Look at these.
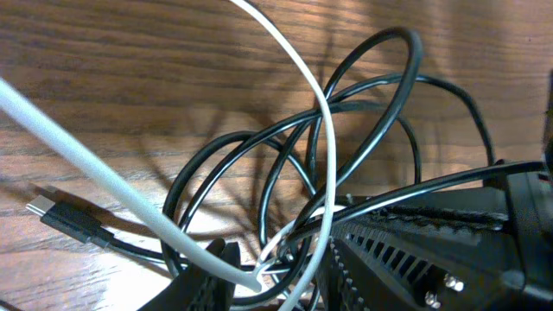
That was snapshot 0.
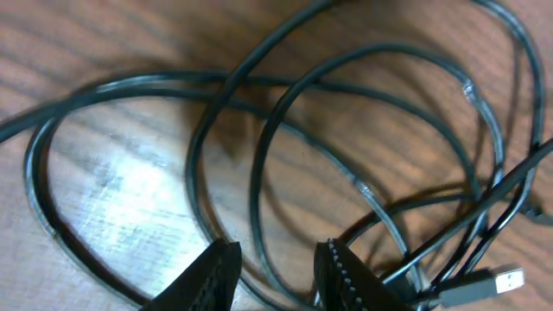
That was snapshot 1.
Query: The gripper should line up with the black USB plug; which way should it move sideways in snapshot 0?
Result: Left
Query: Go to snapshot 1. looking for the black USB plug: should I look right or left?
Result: Right
